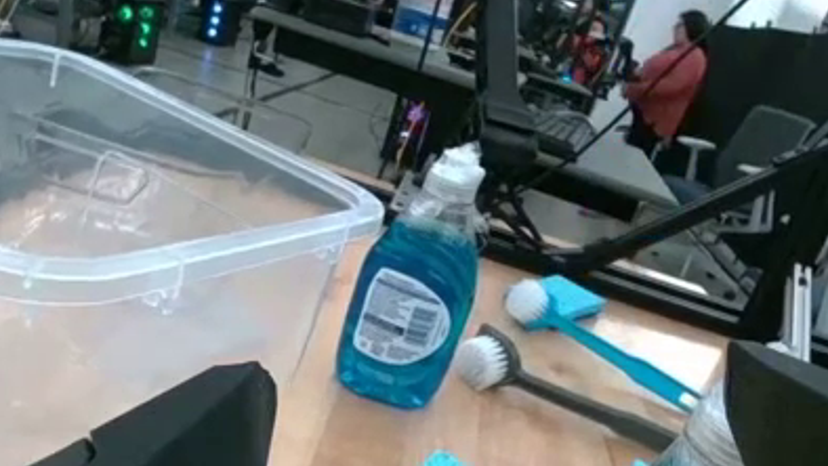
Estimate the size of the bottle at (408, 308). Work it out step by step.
Physical size ≈ 16.6 cm
Edges: (376, 398), (468, 146)
Apparent size = √((468 - 376)² + (398 - 146)²) = 268 px
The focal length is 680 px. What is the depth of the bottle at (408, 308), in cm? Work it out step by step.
Distance = focal length · physical size / apparent size = 680 · 16.6 / 268 = 42.1 cm
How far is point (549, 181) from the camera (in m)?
1.187
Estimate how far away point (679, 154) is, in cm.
462.2
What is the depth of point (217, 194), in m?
0.354
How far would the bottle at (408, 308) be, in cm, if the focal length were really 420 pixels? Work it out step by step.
Distance = focal length · physical size / apparent size = 420 · 16.6 / 268 = 26.0 cm
